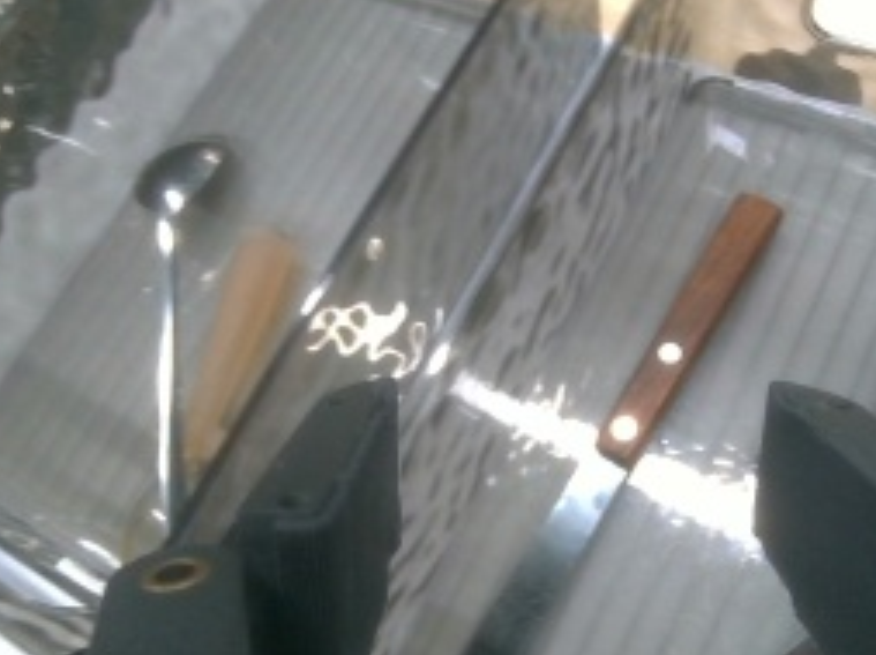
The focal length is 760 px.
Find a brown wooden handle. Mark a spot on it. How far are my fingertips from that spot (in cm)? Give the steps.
Where the fingertips would meet: at (571, 429), depth ≈ 11.2 cm
Brown wooden handle: at (749, 223), depth ≈ 23.6 cm
Forward = object depth − fingertip depth = 23.6 − 11.2 = 12.4 cm
Right of the fingertips ≈ 6.6 cm
Down from the fingertips ≈ -5.7 cm
Distance = √(forward² + right² + down²) = √(12.4² + 6.6² + (-5.7)²) = 15.2 cm
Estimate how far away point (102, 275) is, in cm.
28.9
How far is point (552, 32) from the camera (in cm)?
23.9
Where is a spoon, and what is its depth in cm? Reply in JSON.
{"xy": [178, 181], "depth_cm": 29.2}
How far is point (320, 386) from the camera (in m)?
0.196
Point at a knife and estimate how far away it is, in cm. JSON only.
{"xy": [541, 577], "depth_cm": 22.6}
